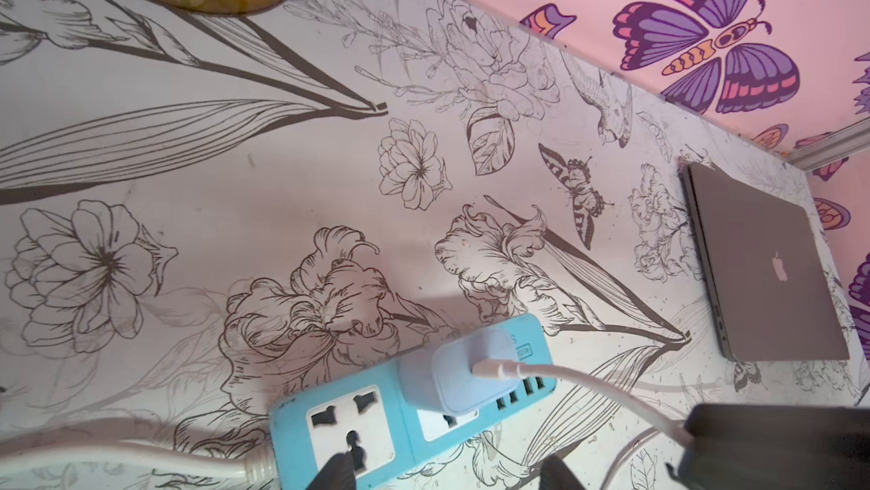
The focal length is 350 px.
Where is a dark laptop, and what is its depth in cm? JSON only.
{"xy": [755, 241], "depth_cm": 43.0}
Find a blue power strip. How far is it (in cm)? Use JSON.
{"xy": [353, 416], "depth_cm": 16.0}
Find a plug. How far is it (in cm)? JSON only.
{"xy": [442, 388], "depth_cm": 13.8}
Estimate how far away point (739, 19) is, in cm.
39.0
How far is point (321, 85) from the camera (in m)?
0.227
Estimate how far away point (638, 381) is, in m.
0.296
